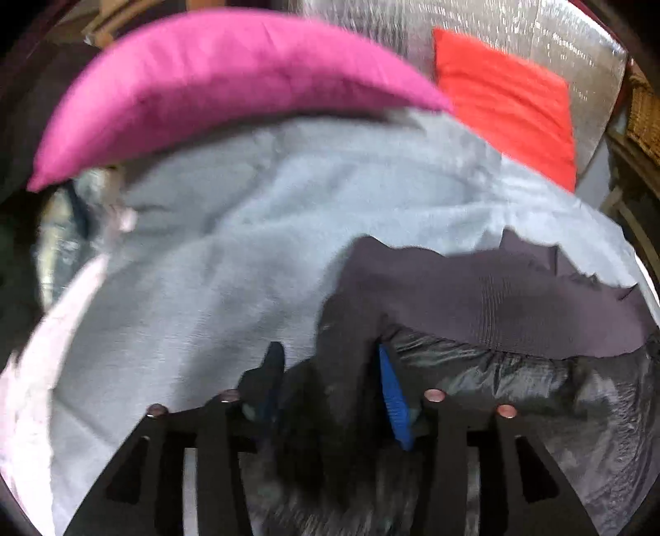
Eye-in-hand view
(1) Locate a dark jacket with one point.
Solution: [495, 305]
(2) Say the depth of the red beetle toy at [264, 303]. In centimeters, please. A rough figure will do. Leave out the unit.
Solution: red beetle toy not found
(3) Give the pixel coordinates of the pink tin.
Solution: not in the image
